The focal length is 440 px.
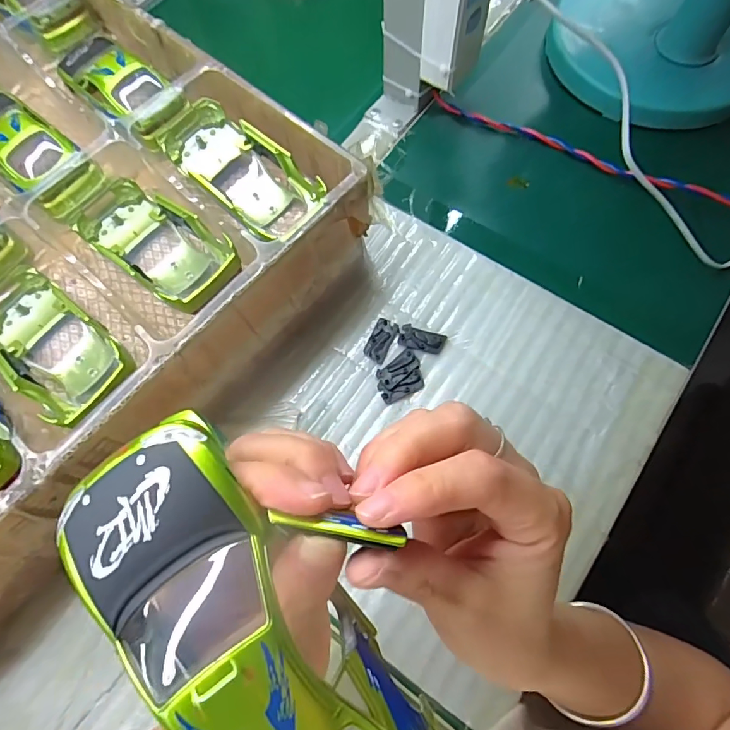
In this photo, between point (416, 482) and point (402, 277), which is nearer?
point (416, 482)

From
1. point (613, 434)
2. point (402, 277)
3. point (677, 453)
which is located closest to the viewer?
point (613, 434)

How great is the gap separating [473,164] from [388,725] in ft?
1.426

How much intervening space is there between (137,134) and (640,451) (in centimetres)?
41.5

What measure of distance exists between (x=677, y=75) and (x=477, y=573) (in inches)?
19.01

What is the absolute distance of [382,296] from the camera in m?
0.347

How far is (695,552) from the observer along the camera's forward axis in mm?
819

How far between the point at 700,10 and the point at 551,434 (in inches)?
14.50

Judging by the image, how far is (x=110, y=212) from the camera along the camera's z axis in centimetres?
31.2

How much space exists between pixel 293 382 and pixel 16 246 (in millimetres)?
207

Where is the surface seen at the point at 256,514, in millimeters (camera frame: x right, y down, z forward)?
(-30, 41, 121)

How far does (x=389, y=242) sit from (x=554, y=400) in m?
0.177

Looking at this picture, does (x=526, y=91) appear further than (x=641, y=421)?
Yes

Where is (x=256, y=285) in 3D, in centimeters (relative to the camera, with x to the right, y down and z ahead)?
(-6.2, -4.6, 25.2)

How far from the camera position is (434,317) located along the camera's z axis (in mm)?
337

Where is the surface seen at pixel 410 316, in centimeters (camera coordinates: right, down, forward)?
(3.5, -3.7, 33.9)

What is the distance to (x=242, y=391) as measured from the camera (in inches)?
12.89

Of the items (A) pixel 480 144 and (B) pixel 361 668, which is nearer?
(B) pixel 361 668

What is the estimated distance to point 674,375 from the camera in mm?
318

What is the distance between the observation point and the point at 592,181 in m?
0.387

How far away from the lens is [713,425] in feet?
2.814

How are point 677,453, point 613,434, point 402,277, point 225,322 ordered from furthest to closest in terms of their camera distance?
point 677,453 → point 402,277 → point 613,434 → point 225,322

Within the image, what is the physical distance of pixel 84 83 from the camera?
13.24 inches
